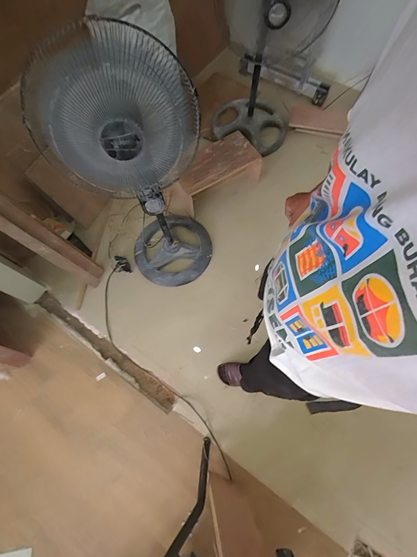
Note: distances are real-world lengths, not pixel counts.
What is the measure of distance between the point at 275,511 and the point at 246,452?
0.742 ft

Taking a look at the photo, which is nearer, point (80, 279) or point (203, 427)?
point (203, 427)

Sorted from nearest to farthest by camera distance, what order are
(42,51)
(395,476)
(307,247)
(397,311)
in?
(397,311) → (307,247) → (42,51) → (395,476)

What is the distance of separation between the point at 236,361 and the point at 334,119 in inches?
61.28

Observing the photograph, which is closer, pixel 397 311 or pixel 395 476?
pixel 397 311

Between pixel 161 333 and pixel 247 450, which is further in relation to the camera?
pixel 161 333

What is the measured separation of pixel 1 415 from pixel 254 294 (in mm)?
1296

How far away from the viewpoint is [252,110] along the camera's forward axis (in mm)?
1687

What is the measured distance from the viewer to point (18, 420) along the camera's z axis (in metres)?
1.254

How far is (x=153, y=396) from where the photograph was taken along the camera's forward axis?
4.271 ft

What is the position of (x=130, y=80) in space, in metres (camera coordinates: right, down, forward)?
(-0.169, -0.427, 0.609)

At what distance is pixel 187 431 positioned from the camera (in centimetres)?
126.2

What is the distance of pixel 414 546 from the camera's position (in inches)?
40.44

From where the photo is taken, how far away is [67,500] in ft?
3.755

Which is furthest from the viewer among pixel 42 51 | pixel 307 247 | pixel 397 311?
pixel 42 51

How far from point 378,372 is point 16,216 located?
1.119 meters

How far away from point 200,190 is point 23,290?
3.255 ft

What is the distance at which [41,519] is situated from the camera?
112.1 cm

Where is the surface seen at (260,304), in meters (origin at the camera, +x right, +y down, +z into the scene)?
(0.265, 0.134, 1.441)

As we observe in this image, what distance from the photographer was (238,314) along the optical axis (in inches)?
55.97

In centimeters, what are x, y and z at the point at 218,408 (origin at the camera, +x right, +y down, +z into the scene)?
(4.5, 58.7, 127.1)

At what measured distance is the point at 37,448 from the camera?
121.3 cm

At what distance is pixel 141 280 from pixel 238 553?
114.2 cm
